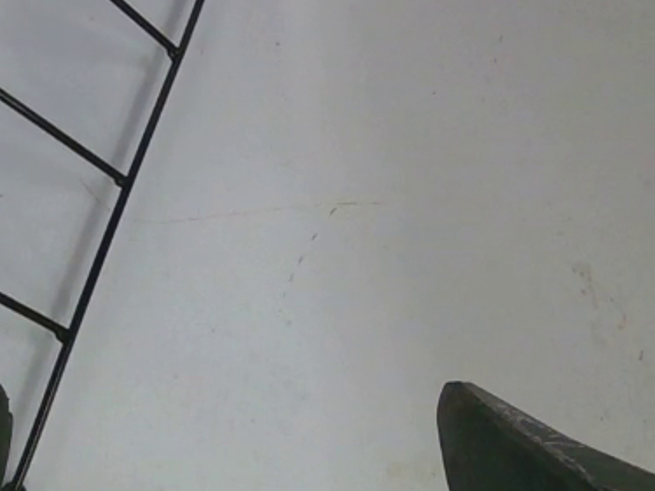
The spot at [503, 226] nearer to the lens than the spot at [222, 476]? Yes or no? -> No
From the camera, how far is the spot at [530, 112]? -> I'd say 458 millimetres.
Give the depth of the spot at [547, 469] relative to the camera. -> 101 millimetres.
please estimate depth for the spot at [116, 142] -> It's 415 millimetres away.
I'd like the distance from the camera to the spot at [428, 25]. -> Roughly 475 millimetres from the viewpoint.
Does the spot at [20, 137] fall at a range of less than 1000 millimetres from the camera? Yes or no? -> Yes
